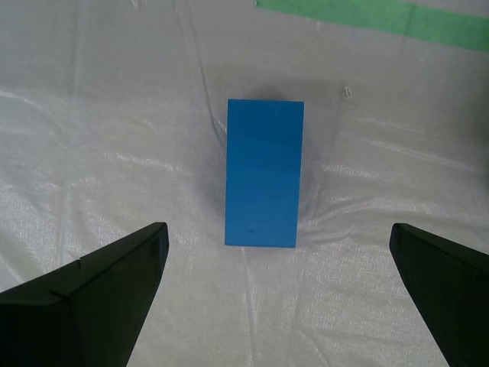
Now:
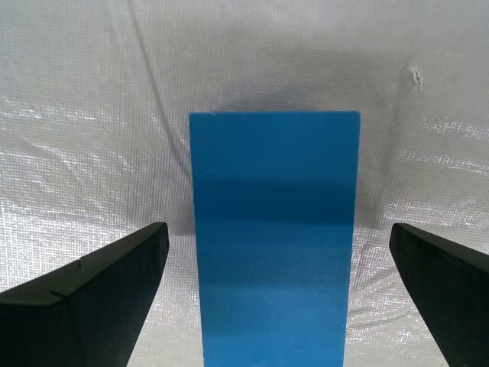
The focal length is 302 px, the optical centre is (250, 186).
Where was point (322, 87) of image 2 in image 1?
[296, 95]
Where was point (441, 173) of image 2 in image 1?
[364, 147]
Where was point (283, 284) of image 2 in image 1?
[266, 183]
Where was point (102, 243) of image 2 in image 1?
[168, 178]
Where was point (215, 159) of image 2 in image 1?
[238, 120]
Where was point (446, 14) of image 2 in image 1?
[363, 60]
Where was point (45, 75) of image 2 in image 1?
[149, 83]
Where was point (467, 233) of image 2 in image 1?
[382, 185]
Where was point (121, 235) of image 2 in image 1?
[180, 174]
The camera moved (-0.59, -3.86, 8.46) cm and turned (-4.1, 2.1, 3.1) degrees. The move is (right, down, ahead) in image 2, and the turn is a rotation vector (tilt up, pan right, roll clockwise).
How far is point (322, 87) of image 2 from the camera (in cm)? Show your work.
Same point in image 1: (296, 95)
Lens distortion: small
Corrected for the turn = (296, 95) rotated by (4.1, -2.1, -3.1) degrees = (280, 69)
Parallax in x = 280 - 322 = -42 px
Pixels from centre = 280 - 250 = 30 px
Depth = (focal length * move right - pixels from centre * move ahead) / parallax = (302 * (-0.59) - 30 * 8.46) / (-42) = (-178.18 - 253.8) / (-42) = -431.98 / (-42) = 10.3 cm
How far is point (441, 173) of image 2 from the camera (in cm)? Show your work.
Same point in image 1: (364, 147)
Lens distortion: small
Corrected for the turn = (364, 147) rotated by (4.1, -2.1, -3.1) degrees = (350, 120)
Parallax in x = 350 - 441 = -91 px
Pixels from centre = 350 - 250 = 100 px
Depth = (focal length * move right - pixels from centre * move ahead) / parallax = (302 * (-0.59) - 100 * 8.46) / (-91) = (-178.18 - 846) / (-91) = -1024.18 / (-91) = 11.3 cm
